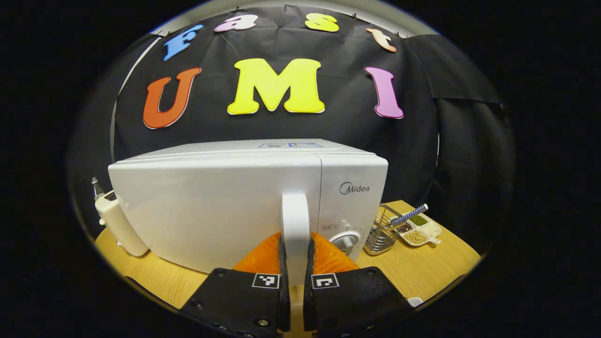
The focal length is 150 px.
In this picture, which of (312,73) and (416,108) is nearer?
(312,73)

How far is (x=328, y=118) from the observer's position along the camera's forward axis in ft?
1.63

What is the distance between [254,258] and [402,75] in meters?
0.92

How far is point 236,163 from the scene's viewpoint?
106 millimetres

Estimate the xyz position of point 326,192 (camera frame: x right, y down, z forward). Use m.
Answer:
(0.022, 0.019, 0.118)

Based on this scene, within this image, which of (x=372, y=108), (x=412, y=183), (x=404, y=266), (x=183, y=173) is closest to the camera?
(x=183, y=173)

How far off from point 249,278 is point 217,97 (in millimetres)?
570

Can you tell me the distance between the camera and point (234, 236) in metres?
0.12

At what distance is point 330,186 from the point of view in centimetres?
11.7

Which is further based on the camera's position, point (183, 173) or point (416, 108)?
point (416, 108)

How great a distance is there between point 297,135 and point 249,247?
43.5cm

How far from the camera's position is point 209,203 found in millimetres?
109

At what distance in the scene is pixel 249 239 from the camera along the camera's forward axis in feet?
0.40

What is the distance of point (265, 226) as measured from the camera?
0.12 meters

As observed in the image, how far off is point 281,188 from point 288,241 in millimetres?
46

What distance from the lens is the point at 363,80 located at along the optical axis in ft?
1.57

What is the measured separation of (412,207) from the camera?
1.338 feet

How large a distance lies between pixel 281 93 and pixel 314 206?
486 mm

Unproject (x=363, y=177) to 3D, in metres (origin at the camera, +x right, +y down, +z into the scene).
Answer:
(0.055, 0.005, 0.119)

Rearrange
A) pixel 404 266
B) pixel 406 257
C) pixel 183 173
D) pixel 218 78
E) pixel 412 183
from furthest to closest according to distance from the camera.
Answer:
pixel 412 183, pixel 218 78, pixel 406 257, pixel 404 266, pixel 183 173

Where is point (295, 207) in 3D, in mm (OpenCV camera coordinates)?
(-3, 29, 105)

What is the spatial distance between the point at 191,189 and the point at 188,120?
482 millimetres

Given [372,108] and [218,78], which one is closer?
[218,78]
